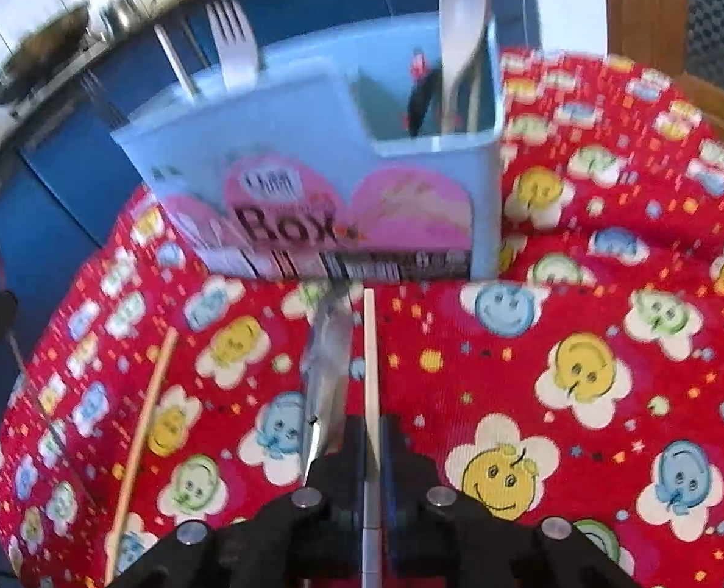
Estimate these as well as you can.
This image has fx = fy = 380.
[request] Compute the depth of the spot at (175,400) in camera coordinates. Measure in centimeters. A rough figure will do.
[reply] 17 cm
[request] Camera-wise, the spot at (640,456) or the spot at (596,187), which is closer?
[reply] the spot at (640,456)
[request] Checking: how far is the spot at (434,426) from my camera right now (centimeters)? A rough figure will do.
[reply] 13 cm
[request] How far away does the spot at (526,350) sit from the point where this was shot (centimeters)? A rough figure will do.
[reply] 14 cm
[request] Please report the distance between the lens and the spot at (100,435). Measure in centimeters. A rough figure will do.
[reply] 18 cm
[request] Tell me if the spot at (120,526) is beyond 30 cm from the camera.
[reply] no
